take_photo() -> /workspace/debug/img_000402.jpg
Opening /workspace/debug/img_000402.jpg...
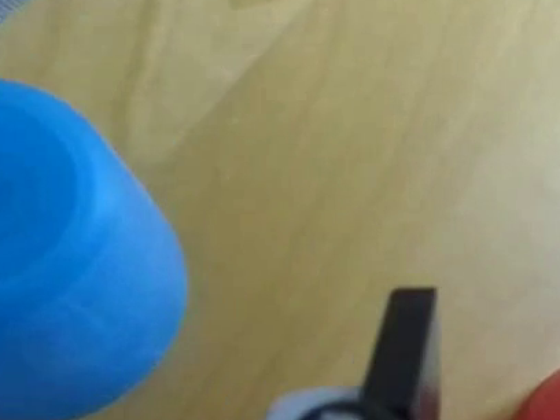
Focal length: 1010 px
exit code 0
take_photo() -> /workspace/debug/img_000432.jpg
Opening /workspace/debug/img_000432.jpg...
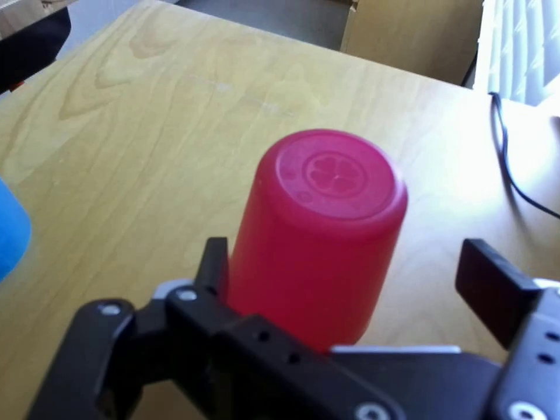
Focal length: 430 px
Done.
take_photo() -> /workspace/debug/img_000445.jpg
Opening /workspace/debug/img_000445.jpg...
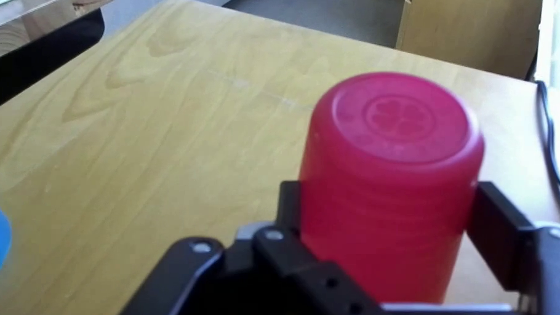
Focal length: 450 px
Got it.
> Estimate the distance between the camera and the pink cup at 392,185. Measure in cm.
12.7 centimetres.
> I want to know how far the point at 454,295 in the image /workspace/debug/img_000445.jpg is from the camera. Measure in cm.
20.2 centimetres.
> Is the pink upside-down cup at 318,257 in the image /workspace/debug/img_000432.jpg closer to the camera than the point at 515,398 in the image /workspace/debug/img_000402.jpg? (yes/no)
Yes.
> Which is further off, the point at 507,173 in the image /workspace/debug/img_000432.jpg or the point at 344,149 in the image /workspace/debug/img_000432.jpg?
The point at 507,173 in the image /workspace/debug/img_000432.jpg.
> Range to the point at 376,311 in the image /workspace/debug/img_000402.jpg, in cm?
30.9 centimetres.
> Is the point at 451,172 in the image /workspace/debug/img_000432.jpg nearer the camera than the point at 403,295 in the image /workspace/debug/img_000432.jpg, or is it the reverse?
The point at 403,295 in the image /workspace/debug/img_000432.jpg.
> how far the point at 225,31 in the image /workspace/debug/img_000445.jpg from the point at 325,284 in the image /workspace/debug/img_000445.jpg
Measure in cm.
31.4 centimetres.
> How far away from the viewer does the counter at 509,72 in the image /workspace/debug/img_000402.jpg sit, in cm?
33.6 centimetres.
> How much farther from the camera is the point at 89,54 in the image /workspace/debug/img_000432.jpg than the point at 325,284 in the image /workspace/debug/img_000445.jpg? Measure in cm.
23.6 centimetres.
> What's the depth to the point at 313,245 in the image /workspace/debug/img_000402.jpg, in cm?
31.5 centimetres.
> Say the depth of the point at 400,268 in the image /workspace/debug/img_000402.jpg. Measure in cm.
31.4 centimetres.
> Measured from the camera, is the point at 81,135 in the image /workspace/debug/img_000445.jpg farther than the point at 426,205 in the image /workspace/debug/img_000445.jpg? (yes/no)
Yes.
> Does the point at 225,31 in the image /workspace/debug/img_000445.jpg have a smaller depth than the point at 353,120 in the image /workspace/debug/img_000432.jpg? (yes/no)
No.
